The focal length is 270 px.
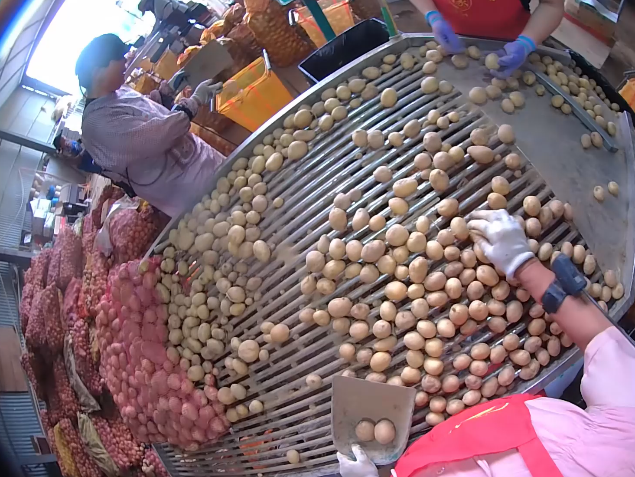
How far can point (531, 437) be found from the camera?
0.14m

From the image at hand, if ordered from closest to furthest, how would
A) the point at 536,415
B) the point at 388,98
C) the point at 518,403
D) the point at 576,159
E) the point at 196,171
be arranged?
the point at 536,415, the point at 518,403, the point at 576,159, the point at 388,98, the point at 196,171

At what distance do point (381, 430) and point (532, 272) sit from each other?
429 mm

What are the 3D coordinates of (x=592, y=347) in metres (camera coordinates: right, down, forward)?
(0.353, 0.140, 0.180)

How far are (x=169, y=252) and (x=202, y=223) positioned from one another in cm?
16.7

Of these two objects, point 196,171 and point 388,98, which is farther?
point 196,171

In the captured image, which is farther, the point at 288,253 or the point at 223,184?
the point at 223,184

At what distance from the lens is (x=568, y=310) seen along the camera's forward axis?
0.25m

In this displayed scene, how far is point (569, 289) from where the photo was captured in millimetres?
248

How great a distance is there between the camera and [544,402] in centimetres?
19.1

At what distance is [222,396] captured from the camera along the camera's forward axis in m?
0.61

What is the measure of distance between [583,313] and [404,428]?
0.40 m

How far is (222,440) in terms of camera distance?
2.094 feet

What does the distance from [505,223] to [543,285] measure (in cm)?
12.4

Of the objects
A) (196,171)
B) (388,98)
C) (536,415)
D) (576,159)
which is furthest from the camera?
(196,171)

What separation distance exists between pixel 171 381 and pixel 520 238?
0.90 meters

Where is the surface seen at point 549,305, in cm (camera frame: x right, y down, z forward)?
(35.0, 9.9, 28.1)

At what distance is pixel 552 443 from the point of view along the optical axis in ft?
0.37

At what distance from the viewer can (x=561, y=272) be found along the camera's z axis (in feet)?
0.85

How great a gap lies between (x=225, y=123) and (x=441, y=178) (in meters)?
1.63

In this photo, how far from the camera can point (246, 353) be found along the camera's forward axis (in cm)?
59.4

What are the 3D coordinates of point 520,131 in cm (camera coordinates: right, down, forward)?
(44.9, -25.8, 43.8)

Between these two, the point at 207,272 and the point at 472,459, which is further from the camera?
the point at 207,272
